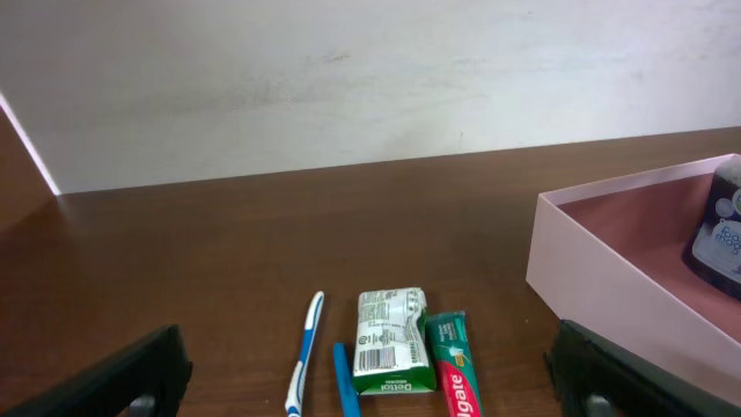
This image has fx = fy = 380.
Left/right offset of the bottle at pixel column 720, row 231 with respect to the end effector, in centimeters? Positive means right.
28.4

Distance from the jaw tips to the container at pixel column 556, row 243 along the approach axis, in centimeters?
18.0

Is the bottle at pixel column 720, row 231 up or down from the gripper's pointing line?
down

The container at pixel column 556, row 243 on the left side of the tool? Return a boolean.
False

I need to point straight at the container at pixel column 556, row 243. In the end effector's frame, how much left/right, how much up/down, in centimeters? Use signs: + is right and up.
[14.4, -8.0]

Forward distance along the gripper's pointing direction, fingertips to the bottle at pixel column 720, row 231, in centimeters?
19.4

